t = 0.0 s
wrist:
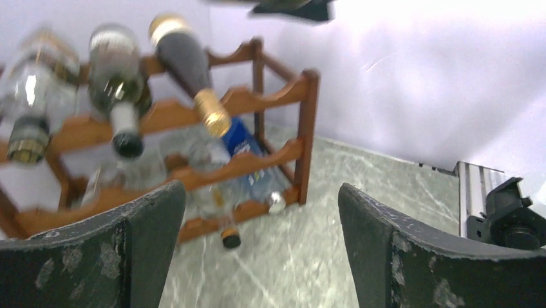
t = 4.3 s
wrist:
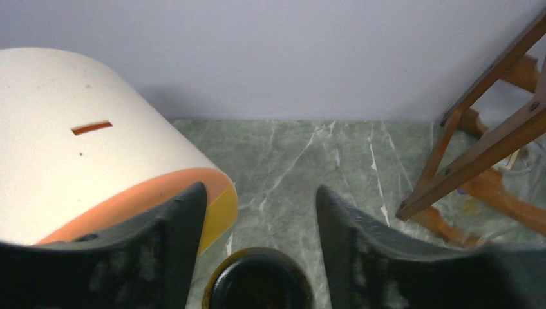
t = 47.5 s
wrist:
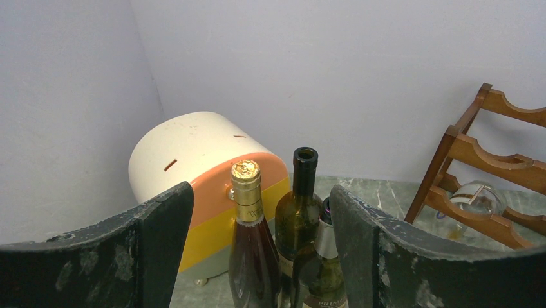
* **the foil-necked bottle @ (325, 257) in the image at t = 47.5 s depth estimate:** 30 cm
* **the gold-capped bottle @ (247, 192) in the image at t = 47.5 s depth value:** 27 cm
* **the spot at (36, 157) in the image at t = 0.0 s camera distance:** 27 cm
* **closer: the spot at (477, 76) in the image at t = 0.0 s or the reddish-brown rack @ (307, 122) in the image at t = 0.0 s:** the reddish-brown rack @ (307, 122) in the image at t = 0.0 s
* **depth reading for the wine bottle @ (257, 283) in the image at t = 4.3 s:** 9 cm
